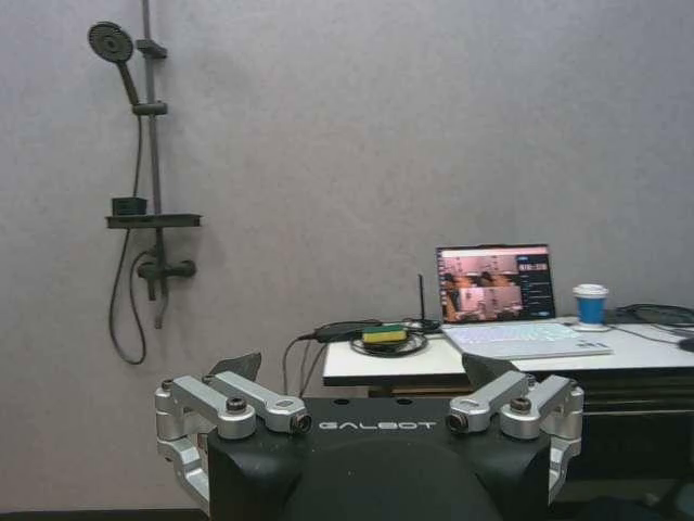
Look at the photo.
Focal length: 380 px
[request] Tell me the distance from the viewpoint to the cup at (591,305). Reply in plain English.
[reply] That's 3.5 feet.
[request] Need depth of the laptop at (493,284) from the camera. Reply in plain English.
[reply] 3.5 feet from the camera.
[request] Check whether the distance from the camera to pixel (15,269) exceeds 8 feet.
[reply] no
